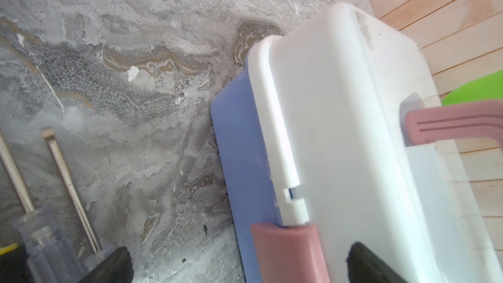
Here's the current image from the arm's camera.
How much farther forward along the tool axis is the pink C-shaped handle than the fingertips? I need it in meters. 0.049 metres
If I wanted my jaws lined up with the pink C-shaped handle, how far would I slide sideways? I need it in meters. right 0.118 metres
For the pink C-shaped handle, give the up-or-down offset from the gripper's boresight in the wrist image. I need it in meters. up 0.035 metres
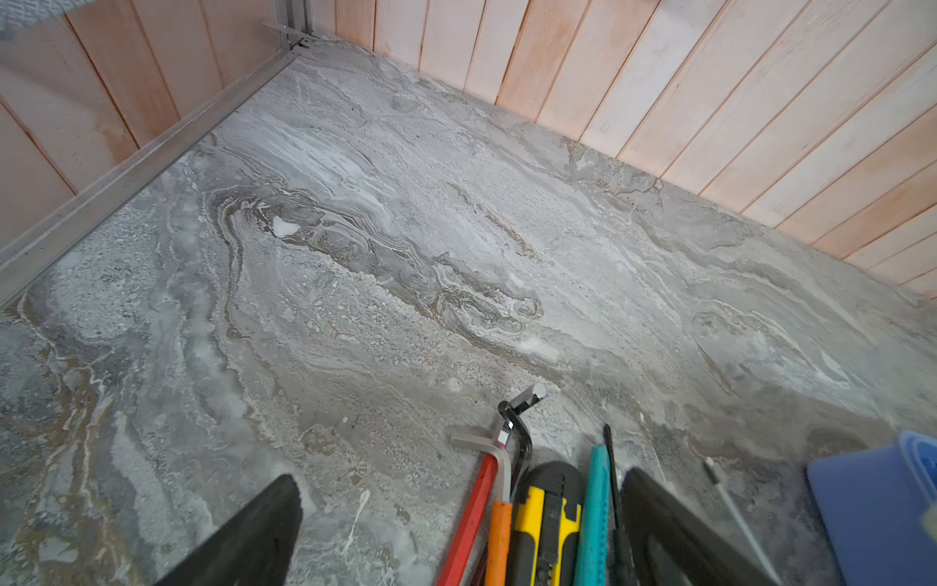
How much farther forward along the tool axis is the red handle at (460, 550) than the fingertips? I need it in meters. 0.047 metres
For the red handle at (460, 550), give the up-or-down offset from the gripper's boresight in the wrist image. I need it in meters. down 0.115 metres
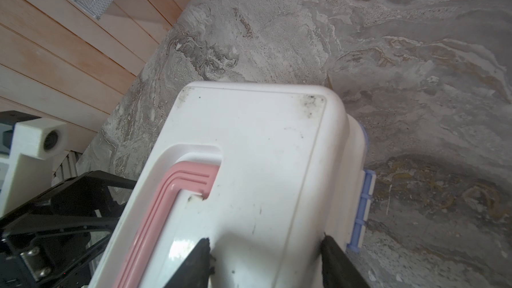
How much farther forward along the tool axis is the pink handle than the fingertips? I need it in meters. 0.041 metres
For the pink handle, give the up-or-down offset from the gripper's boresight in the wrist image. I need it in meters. up 0.010 metres
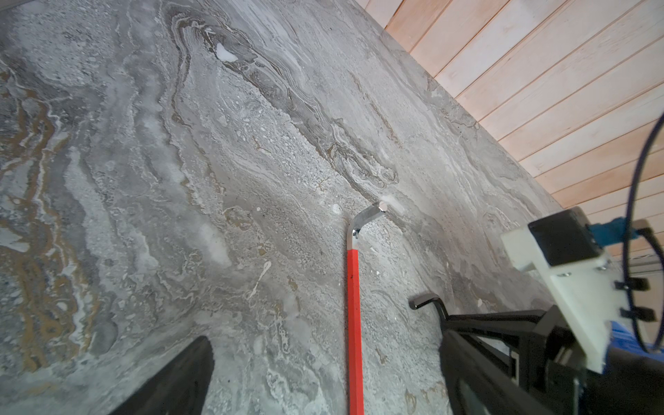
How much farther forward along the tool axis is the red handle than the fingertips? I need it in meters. 0.041 metres
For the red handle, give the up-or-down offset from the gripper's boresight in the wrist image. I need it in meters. down 0.098 metres
